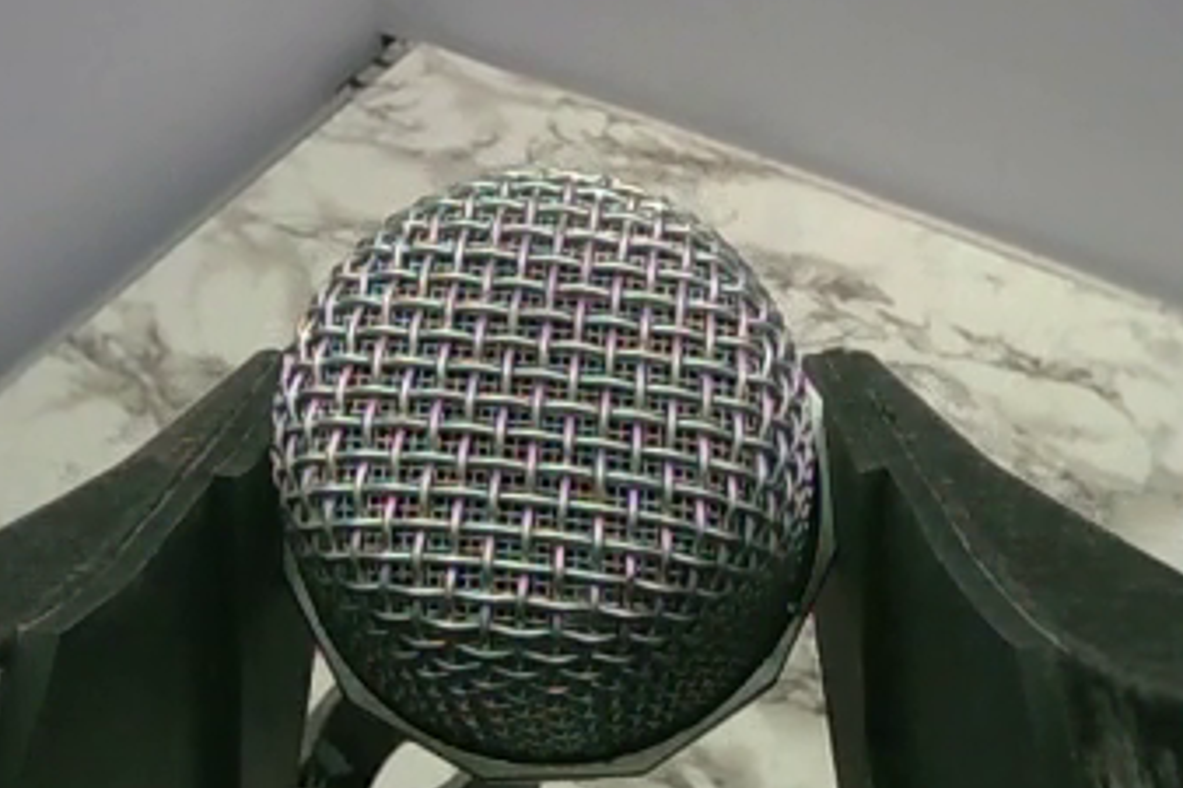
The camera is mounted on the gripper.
**How wide is the microphone seen at (544, 450) from the gripper's point of view? Round it.**
about 0.05 meters

